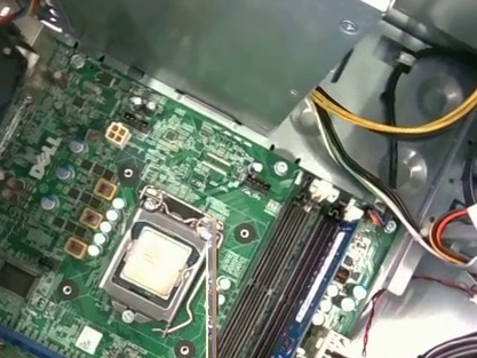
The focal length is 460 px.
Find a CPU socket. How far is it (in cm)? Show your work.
Location: (152, 271)
Edges: (133, 311), (183, 204)
Size in pixels = sqrt((183 - 133)^2 + (311 - 204)^2) = 118 px
Physical size: about 6.7 cm
Distance = focal length * physical size / size in pixels = 460 * 6.7 / 118 = 26.1 cm
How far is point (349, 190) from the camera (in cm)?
27.1
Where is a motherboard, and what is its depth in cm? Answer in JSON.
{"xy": [50, 303], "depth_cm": 25.8}
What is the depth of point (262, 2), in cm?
14.6
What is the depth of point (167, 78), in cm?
25.9
